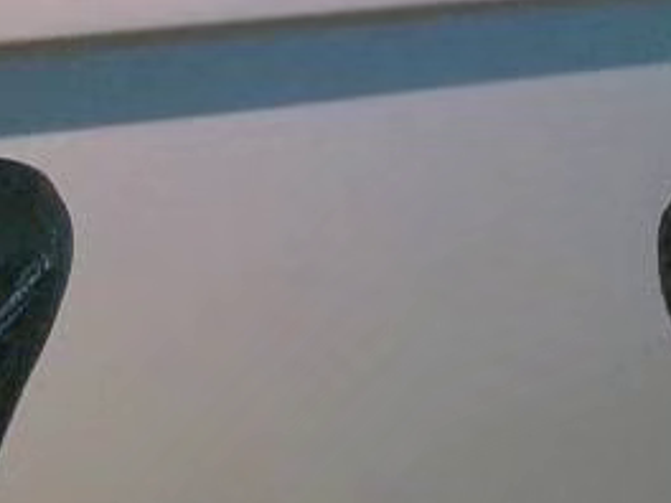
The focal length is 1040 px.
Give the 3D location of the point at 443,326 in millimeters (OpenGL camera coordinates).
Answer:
(50, -34, -495)

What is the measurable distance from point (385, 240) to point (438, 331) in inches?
2.31

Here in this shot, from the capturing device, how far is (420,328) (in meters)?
0.493

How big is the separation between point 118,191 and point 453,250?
0.153 metres

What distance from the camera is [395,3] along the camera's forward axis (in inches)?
15.49

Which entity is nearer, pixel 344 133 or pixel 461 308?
pixel 344 133

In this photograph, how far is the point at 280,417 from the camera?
50.4 cm

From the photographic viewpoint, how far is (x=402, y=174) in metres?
0.449

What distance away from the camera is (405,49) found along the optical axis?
0.418 m

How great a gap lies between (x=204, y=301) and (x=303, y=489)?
12.3cm

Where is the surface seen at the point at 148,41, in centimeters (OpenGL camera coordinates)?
(-7.3, 8.1, -39.2)

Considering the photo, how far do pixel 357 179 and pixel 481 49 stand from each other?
0.076 meters

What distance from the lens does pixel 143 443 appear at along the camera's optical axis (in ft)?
1.627

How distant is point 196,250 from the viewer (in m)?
0.448

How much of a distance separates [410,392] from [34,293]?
16.84 inches

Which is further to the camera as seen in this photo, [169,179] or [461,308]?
[461,308]

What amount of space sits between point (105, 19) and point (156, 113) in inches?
1.95

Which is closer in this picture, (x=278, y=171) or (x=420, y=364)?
(x=278, y=171)

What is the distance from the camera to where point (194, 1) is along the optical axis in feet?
1.240

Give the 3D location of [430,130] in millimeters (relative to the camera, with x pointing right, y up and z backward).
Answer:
(40, 51, -440)

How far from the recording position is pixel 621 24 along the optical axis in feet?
1.417
